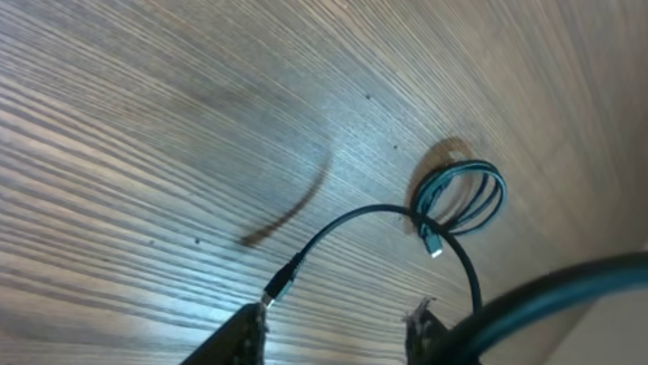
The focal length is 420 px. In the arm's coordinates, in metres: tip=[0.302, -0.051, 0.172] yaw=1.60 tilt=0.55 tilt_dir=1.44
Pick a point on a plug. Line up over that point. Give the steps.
Plug: at (278, 290)
Spot straight below the gripper: (166, 88)
Error right in the image ≈ 0.055 m
Error up in the image ≈ -0.184 m
Image right, in the arm's axes = (cos(yaw), sin(yaw)) = (cos(1.60), sin(1.60)) = (-0.029, 1.000)
Image up, in the arm's axes = (-sin(yaw), cos(yaw)) = (-1.000, -0.029)
Move = error right · image right + error up · image up = 0.055 · (-0.029, 1.000) + (-0.184) · (-1.000, -0.029) = (0.182, 0.060) m
New position = tip + move = (0.302, -0.051) + (0.182, 0.060) = (0.484, 0.009) m
Length of the move = √(0.182² + 0.060²) = 0.192 m
Already lined up (within 0.02 m)? 0.192 ≥ 0.02, so no
